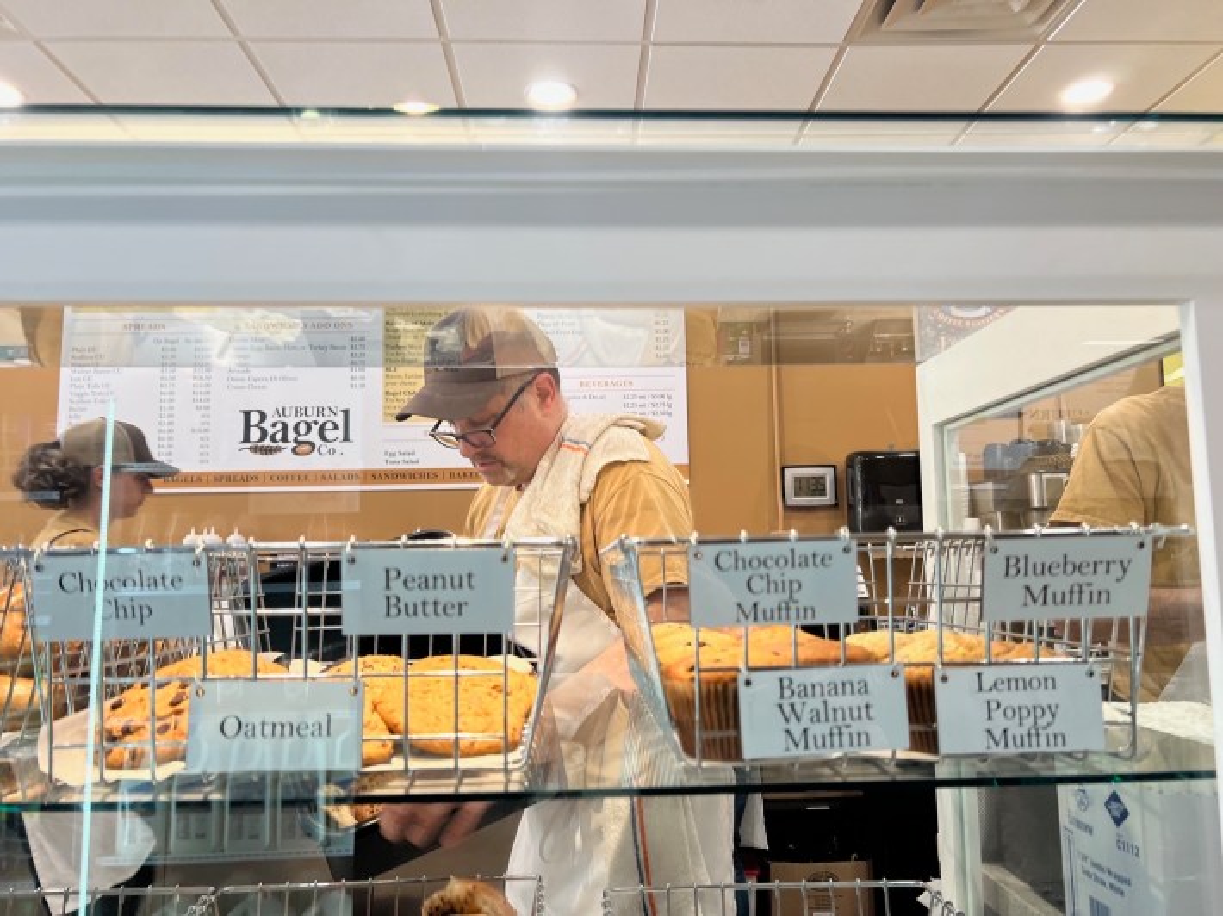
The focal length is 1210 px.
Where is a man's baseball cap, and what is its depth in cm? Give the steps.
Pixel: (476, 360)
Edge pixels: (395, 415), (534, 322)
Apparent size = sqrt((534 - 395)^2 + (415 - 322)^2) = 167 px
Physical size: about 21.5 cm
Depth = focal length * physical size / apparent size = 1210 * 21.5 / 167 = 155.8 cm
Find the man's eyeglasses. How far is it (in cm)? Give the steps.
Pixel: (481, 433)
Edge pixels: (440, 445), (538, 376)
Apparent size = sqrt((538 - 440)^2 + (445 - 376)^2) = 120 px
Physical size: about 17.9 cm
Depth = focal length * physical size / apparent size = 1210 * 17.9 / 120 = 180.5 cm
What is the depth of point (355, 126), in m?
1.35
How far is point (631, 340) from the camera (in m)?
1.54
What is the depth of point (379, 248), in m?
1.35
